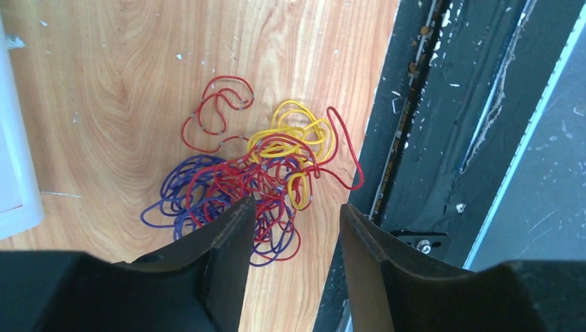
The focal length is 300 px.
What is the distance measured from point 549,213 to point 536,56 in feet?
0.595

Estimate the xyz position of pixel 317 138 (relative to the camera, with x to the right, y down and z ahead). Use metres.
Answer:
(0.015, -0.023, 0.228)

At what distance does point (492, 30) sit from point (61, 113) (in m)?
0.306

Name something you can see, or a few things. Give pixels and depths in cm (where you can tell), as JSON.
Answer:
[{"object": "cables", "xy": [256, 183]}, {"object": "black rail", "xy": [428, 138], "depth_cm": 25.3}]

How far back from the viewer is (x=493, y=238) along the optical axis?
1.050ft

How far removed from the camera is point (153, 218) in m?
0.222

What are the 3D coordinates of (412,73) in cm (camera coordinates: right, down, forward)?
(9.1, -7.6, 23.7)

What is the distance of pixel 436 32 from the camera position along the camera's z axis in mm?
222

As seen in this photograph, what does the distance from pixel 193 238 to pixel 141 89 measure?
5.30 inches

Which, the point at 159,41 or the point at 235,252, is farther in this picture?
the point at 159,41

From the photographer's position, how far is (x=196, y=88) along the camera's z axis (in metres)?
0.194

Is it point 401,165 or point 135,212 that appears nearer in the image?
point 135,212

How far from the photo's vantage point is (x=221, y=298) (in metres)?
0.089

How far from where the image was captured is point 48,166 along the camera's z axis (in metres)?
0.191

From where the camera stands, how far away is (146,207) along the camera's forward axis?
0.217 meters

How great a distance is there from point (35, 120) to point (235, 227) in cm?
16.3

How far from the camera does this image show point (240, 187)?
0.673 ft

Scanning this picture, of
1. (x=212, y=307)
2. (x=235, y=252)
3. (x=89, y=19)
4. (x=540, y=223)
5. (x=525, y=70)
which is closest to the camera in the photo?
(x=212, y=307)
